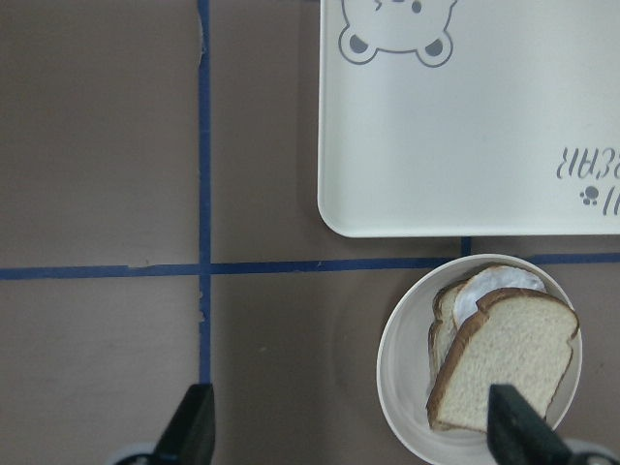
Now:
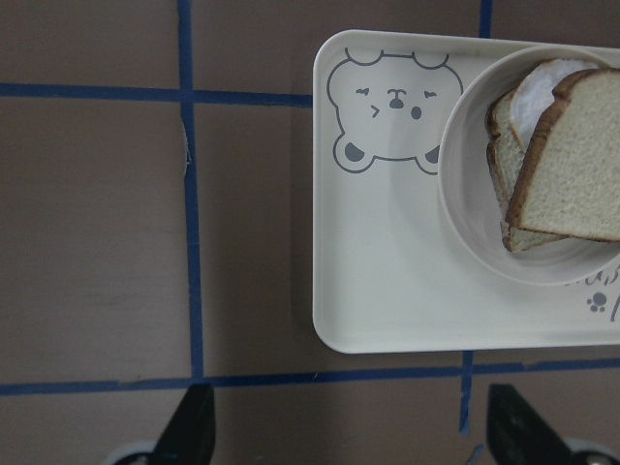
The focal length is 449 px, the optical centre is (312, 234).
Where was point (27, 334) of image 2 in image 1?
[39, 215]
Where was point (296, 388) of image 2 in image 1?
[303, 279]
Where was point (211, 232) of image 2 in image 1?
[220, 118]
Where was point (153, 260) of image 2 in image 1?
[163, 144]
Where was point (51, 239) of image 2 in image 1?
[65, 121]
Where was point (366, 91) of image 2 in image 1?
out of view
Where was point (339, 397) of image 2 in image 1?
[345, 289]
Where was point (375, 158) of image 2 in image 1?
[378, 50]
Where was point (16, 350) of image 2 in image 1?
[28, 231]
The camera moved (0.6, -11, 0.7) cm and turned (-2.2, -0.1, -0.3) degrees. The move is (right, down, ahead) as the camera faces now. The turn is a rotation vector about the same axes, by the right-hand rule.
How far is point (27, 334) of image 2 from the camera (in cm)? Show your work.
Match in image 1: (39, 215)
Lens distortion: small
Corrected for the turn = (39, 215) rotated by (2.2, 0.1, 0.3) degrees = (40, 196)
Parallax in y = 196 - 334 = -138 px
Pixels from centre = 196 - 234 = -38 px
Depth = (focal length · move down - pixels from centre · move ahead) / parallax = (449 · (-11) - (-38) · 0.7) / (-138) = (-4939 - (-26.6)) / (-138) = -4912.4 / (-138) = 35.6 cm
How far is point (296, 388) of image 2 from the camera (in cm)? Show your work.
Match in image 1: (303, 279)
Lens distortion: small
Corrected for the turn = (303, 279) rotated by (2.2, 0.1, 0.3) degrees = (304, 262)
Parallax in y = 262 - 388 = -126 px
Pixels from centre = 262 - 234 = 28 px
Depth = (focal length · move down - pixels from centre · move ahead) / parallax = (449 · (-11) - 28 · 0.7) / (-126) = (-4939 - 19.6) / (-126) = -4958.6 / (-126) = 39.4 cm
